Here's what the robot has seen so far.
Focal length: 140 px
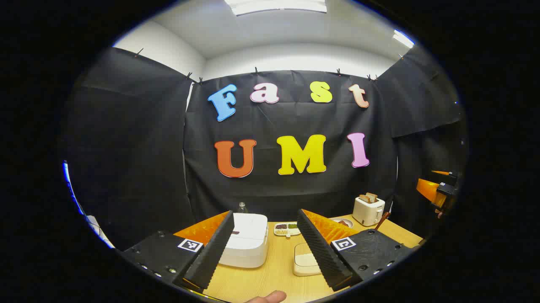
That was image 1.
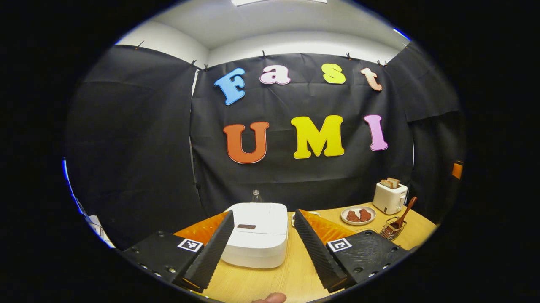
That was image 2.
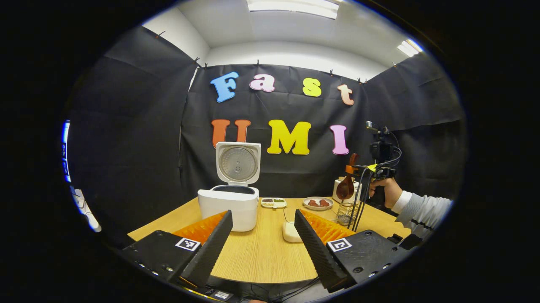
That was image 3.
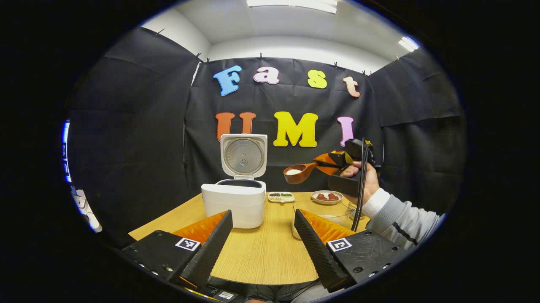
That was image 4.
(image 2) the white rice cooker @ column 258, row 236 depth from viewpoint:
26.2 centimeters
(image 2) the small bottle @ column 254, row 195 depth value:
50.8 centimeters
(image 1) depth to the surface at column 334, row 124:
83.2 centimeters
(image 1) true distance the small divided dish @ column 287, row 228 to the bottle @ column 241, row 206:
29.8 centimeters
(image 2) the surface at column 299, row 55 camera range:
74.3 centimeters
